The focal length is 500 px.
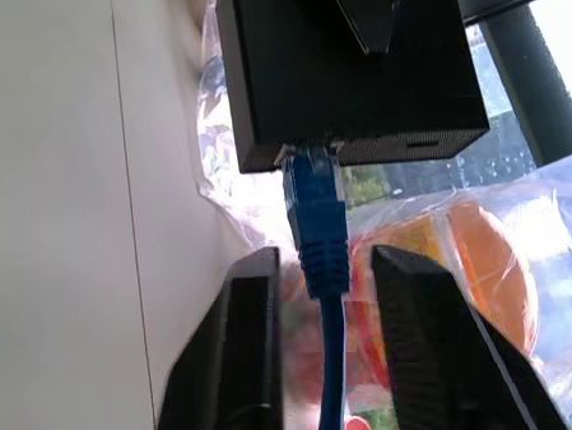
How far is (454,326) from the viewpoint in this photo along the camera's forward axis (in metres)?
0.07

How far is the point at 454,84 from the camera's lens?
11.4 cm

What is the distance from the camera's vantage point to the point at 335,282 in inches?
4.01

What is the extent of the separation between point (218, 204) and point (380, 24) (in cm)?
33.3

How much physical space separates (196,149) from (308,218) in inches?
13.46

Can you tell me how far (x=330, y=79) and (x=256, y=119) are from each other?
18 millimetres

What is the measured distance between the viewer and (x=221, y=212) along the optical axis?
0.43 meters

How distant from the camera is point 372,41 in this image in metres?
0.11

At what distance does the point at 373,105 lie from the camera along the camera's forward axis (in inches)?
4.36

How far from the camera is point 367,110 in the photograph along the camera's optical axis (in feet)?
0.36

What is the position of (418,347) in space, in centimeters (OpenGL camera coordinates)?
(1.9, -1.9, -7.3)

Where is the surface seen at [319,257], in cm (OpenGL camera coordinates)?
(0.7, -0.9, -10.1)

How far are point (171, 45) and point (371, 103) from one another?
37.7cm

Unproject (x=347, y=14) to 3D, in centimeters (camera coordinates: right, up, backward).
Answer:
(1.3, 4.3, -11.0)

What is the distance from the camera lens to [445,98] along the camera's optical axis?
4.45 inches

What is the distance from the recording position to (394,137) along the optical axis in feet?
0.36

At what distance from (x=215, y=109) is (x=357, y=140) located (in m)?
0.38

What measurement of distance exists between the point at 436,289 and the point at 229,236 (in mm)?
360

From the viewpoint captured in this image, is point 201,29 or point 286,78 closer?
point 286,78
